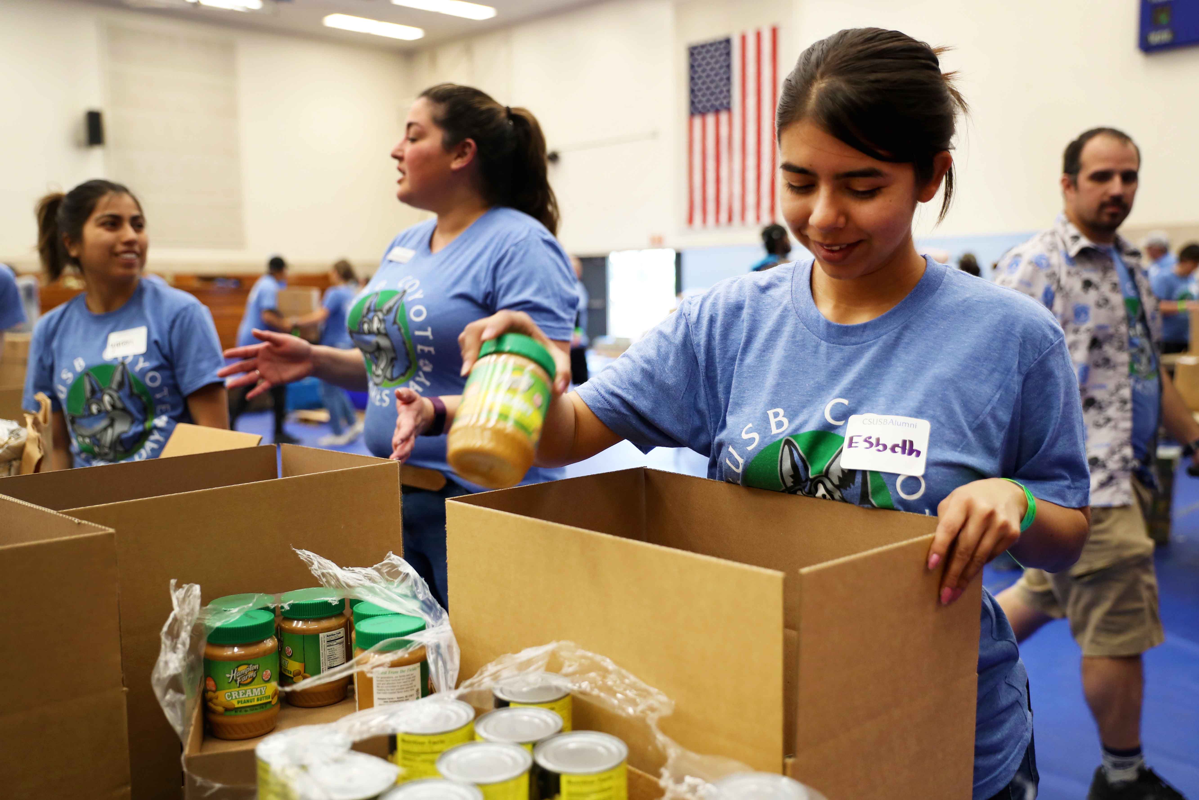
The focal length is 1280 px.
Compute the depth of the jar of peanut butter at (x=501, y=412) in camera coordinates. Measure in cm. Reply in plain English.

The jar of peanut butter at (x=501, y=412) sits about 105.6cm away.

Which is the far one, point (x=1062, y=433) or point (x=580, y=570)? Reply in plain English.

It would be point (x=1062, y=433).

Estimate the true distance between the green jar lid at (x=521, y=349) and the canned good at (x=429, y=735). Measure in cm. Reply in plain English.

Best guess: 33.4cm.

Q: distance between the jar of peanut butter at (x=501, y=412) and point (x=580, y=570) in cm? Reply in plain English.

Somewhere around 14.6cm.

